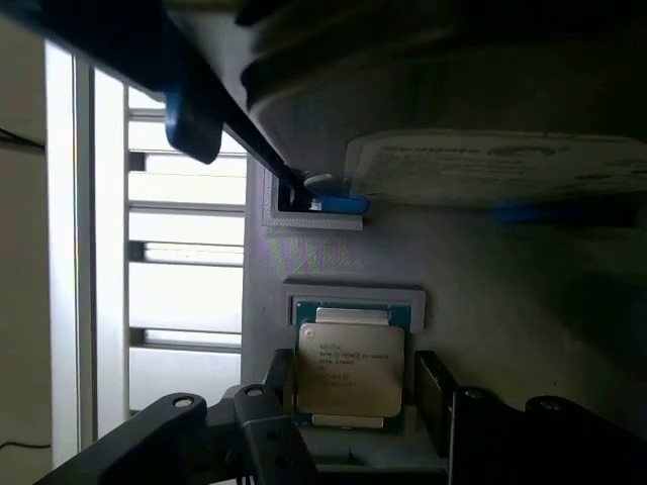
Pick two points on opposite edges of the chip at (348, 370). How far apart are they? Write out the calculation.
True span ≈ 3.5 cm
Endpoints: (347, 415), (351, 324)
Span in pixels = √((351 - 347)² + (415 - 324)²) = 91 px
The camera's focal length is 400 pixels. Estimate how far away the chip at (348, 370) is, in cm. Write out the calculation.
Depth = focal length · true span / span in pixels = 400 · 3.5 / 91 = 15.4 cm
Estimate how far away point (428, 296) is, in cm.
16.5
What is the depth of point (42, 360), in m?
0.380
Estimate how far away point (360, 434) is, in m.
0.169
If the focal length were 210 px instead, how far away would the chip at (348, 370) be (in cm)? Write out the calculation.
Depth = focal length · true span / span in pixels = 210 · 3.5 / 91 = 8.1 cm
